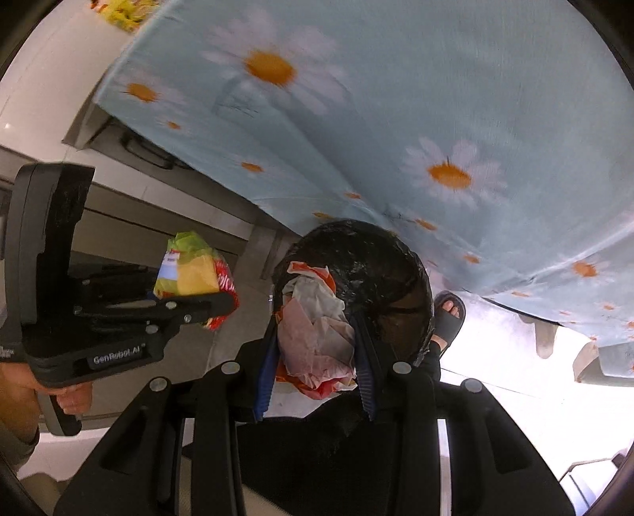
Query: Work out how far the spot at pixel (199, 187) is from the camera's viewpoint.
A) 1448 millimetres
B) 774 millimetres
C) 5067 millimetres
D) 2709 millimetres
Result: B
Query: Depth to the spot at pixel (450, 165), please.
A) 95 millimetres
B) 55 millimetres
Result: A
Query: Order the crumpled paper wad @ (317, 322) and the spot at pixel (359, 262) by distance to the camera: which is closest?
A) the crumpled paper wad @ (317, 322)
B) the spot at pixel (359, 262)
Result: A
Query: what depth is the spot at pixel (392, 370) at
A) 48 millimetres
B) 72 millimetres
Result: B
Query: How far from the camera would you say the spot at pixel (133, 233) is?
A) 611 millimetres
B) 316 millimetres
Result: A
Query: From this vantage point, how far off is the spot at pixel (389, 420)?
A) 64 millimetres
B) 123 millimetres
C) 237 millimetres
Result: A
